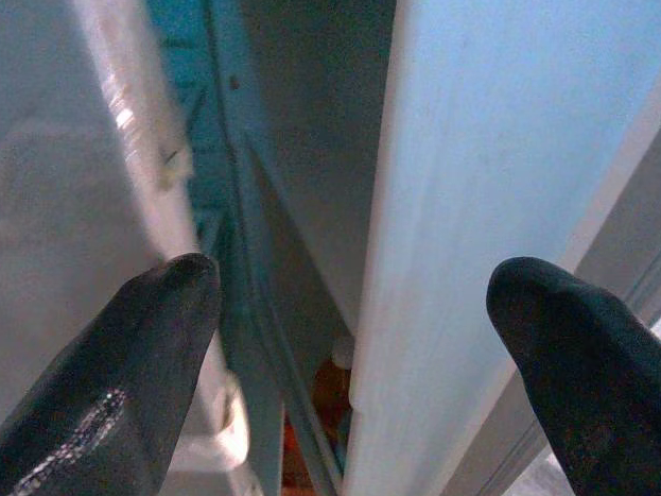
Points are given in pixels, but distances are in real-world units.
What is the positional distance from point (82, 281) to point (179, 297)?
3.8cm

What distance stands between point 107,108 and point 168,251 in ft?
0.12

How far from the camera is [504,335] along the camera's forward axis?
10.2cm

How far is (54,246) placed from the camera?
0.309 ft

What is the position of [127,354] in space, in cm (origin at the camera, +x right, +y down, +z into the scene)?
(-2.9, 1.5, 6.2)

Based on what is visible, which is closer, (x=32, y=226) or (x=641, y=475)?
(x=641, y=475)

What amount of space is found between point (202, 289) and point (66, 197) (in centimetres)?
3.3

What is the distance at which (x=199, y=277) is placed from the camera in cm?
8.7

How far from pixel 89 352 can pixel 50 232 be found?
4.2 cm

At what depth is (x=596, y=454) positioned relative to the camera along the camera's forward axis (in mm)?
67

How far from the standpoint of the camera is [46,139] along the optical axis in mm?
80

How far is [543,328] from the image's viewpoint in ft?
0.27

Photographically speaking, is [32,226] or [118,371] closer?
[118,371]

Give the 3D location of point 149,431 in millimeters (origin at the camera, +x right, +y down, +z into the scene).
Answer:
(-29, 30, 70)

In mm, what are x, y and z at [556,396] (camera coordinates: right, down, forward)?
(40, 26, 76)

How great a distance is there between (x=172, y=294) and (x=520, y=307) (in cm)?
7.0

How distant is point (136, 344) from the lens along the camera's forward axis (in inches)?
2.51

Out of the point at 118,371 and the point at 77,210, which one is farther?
the point at 77,210

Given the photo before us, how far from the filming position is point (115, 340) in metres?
0.06

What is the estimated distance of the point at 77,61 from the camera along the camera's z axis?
0.07 metres
